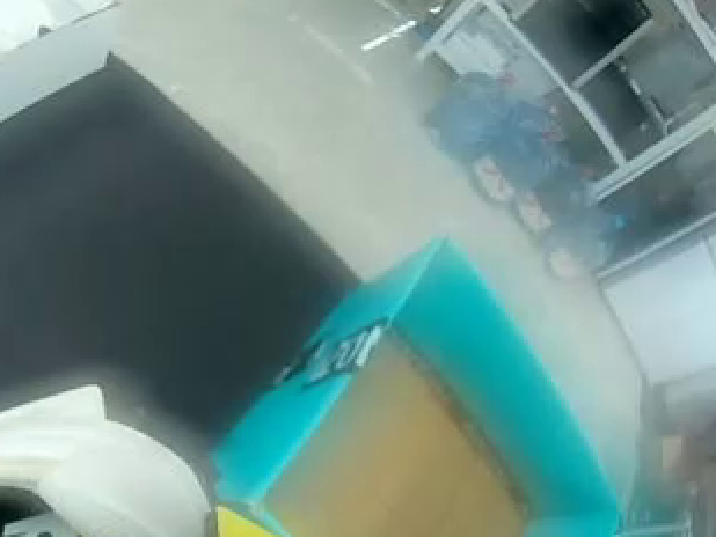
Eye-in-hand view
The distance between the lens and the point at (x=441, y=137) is 2322 millimetres.
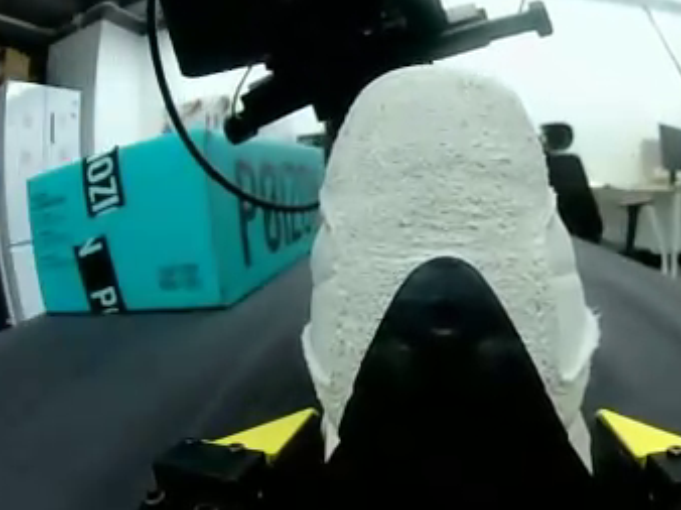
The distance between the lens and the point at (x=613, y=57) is 2661 millimetres.
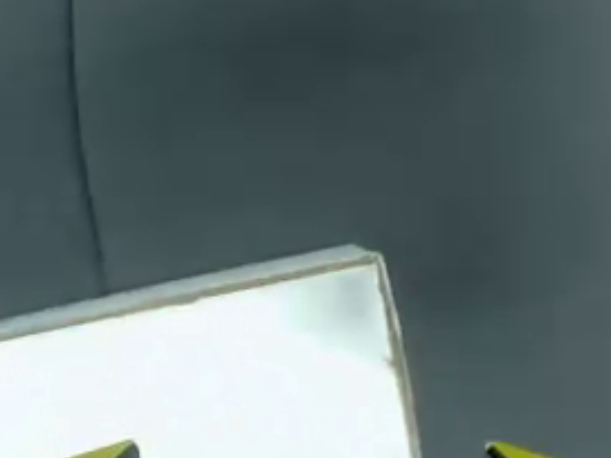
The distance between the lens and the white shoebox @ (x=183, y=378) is 314 millimetres.
